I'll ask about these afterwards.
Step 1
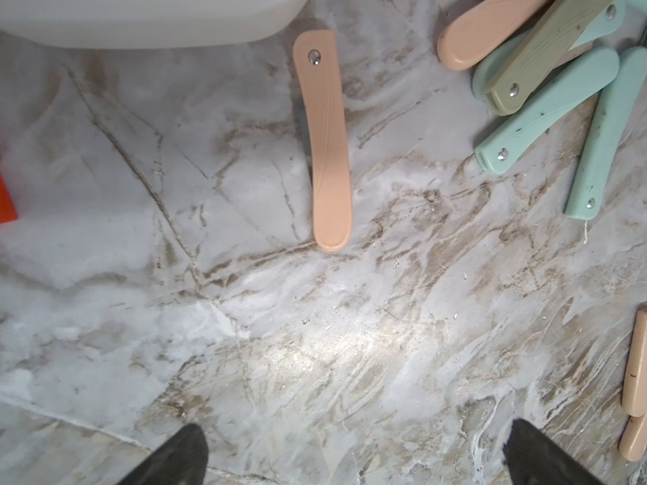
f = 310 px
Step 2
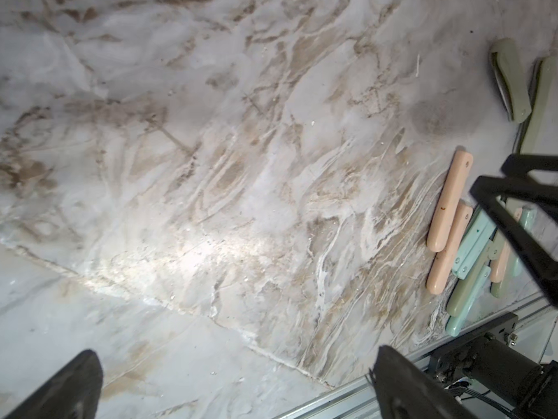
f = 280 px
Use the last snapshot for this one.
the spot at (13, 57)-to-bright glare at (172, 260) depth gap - 2.7 inches
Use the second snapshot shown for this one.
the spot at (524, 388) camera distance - 16.0 inches
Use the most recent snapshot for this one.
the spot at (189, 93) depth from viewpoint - 6.1 inches
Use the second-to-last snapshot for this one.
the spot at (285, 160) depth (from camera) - 6.6 inches
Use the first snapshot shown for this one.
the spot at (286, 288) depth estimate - 7.1 inches
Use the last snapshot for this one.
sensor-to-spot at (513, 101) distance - 12.6 inches
